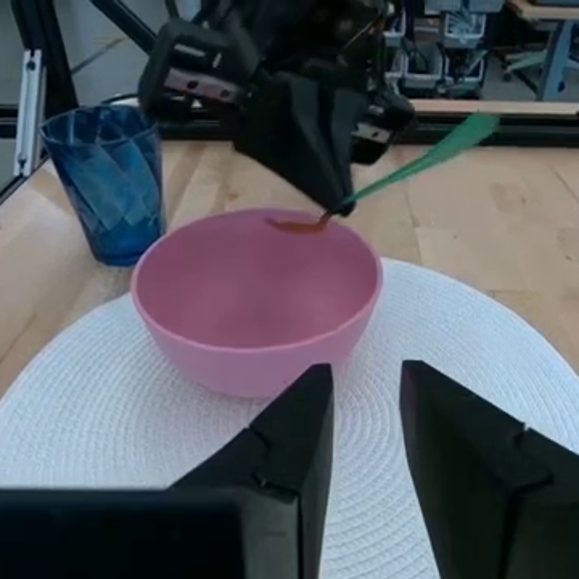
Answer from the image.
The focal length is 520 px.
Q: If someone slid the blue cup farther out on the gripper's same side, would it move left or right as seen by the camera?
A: left
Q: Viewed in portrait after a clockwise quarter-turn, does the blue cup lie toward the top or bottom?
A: top
